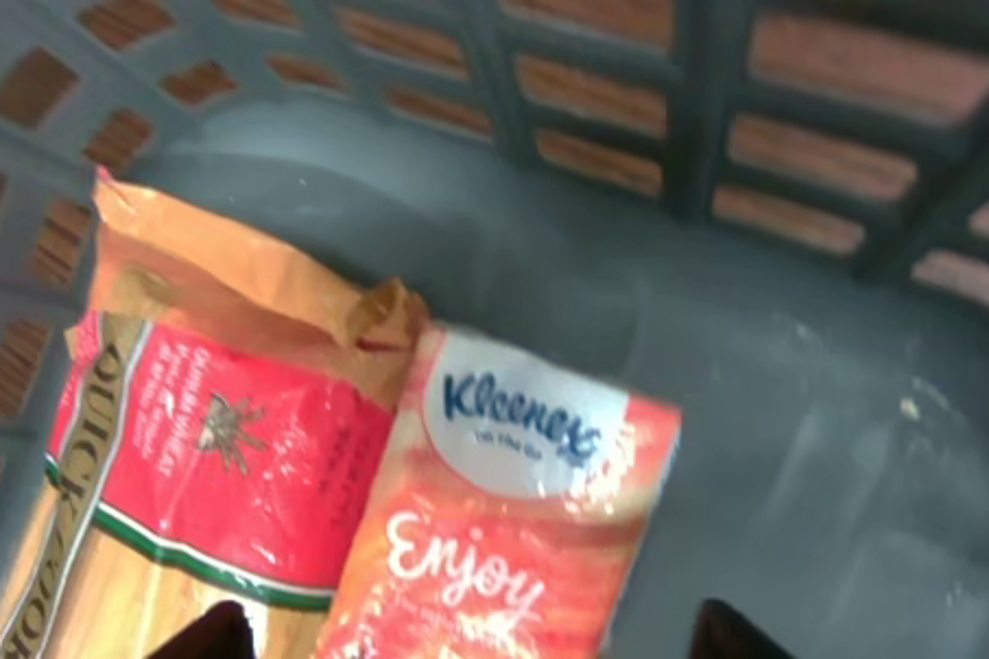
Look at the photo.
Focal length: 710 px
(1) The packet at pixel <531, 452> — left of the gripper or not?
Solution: no
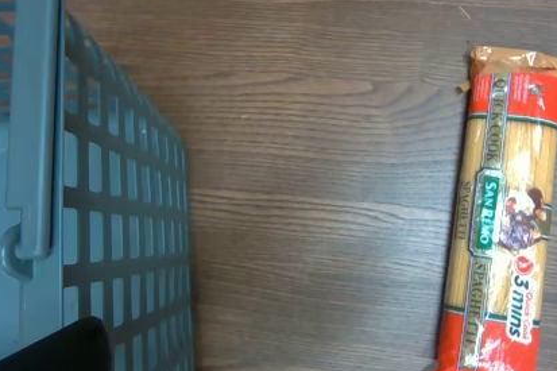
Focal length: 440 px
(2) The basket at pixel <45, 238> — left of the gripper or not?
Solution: yes
